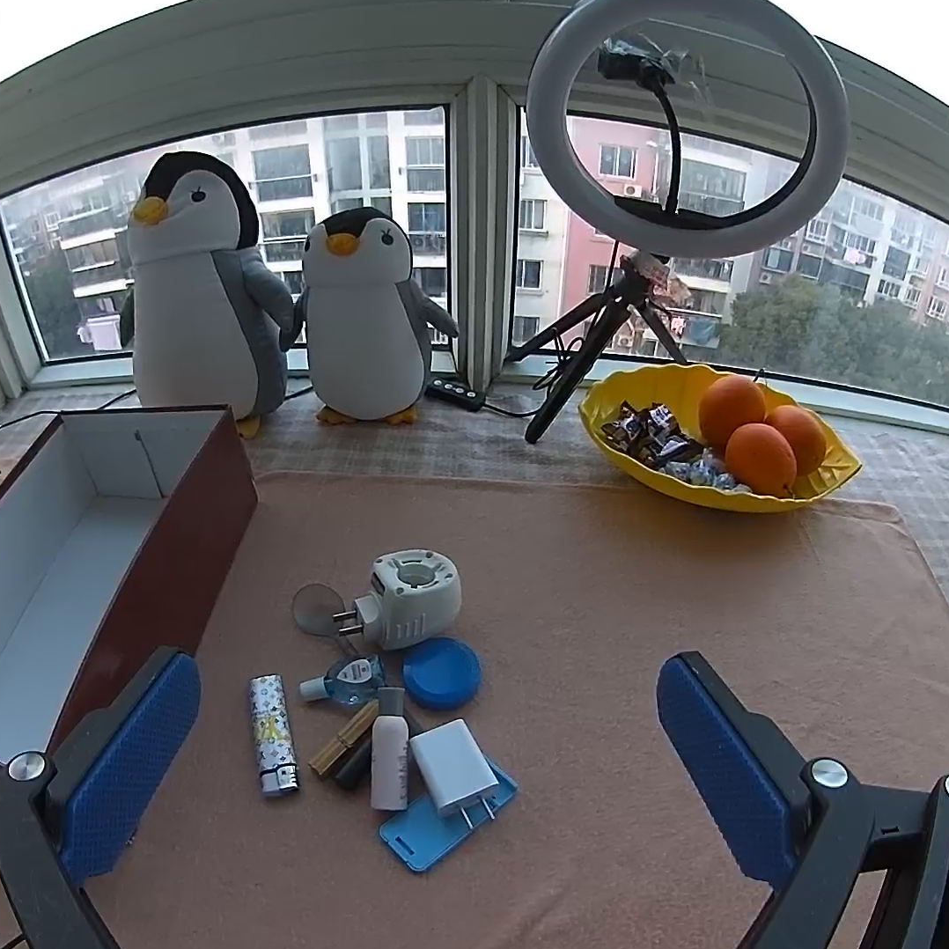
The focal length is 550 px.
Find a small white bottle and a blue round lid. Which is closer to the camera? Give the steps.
Small white bottle: at (391, 731), depth ≈ 28.4 cm
Blue round lid: at (440, 668), depth ≈ 33.4 cm
Depths: 28.4 < 33.4
Answer: small white bottle
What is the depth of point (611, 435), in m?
0.477
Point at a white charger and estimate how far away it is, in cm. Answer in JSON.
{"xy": [450, 760], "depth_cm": 27.4}
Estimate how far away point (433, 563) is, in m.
0.364
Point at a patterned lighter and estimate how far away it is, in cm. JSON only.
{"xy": [264, 692], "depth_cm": 32.4}
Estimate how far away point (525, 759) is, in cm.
29.8
